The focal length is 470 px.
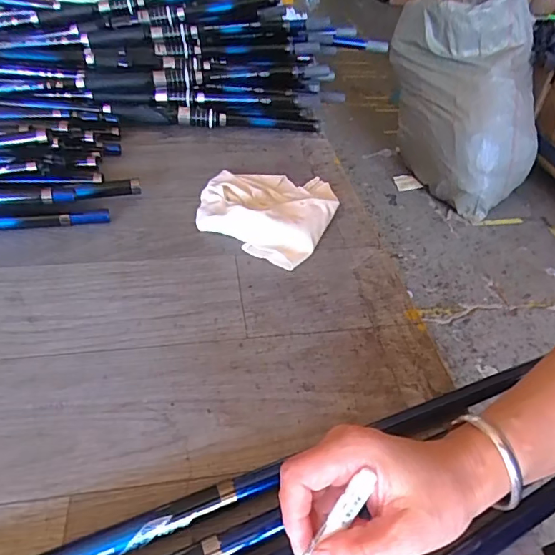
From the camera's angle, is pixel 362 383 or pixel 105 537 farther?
pixel 362 383

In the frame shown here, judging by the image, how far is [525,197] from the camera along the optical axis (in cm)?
204.8

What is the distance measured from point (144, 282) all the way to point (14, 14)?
60.4 centimetres

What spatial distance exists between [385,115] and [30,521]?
277.7 cm

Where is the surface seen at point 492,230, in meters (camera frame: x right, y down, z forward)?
(0.910, -0.199, 1.981)

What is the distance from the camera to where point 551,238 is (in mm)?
1930

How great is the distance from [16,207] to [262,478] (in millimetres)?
410

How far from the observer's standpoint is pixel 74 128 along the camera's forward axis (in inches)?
23.91

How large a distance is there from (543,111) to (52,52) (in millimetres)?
2048

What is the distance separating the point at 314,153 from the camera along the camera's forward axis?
728 millimetres

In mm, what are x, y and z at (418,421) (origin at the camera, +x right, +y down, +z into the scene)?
(113, 115, 378)

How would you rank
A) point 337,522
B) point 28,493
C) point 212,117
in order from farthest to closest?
point 212,117
point 28,493
point 337,522

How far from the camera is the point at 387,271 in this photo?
52.8 centimetres

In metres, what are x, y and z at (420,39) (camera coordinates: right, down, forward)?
(0.611, -1.019, 1.991)

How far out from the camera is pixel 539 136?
80.55 inches

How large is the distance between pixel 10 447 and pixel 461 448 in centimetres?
31.9

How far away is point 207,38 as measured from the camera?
0.773 m

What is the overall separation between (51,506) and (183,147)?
1.732 ft

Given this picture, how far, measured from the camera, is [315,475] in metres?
0.259

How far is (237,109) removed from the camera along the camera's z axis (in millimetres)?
749

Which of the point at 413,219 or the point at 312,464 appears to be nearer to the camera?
the point at 312,464

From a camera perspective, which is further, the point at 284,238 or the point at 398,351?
the point at 284,238

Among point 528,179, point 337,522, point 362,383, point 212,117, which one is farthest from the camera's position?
point 528,179
